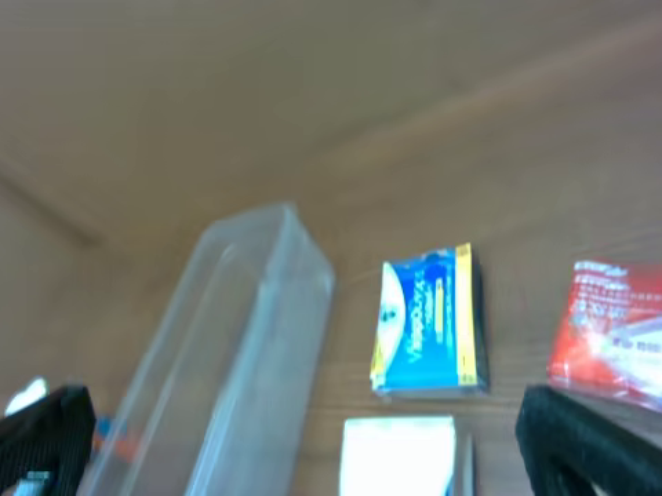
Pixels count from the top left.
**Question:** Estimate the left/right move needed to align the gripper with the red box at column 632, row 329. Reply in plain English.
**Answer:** The off-center distance of the red box from the gripper centerline is 194 millimetres to the right.

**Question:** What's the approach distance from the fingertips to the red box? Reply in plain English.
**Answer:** The approach-axis offset between the TCP and the red box is 145 millimetres.

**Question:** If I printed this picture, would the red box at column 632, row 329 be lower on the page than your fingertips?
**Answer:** No.

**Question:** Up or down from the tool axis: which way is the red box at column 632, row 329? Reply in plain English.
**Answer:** To aim directly at the red box at column 632, row 329, the end effector must shift, in its own frame, down.

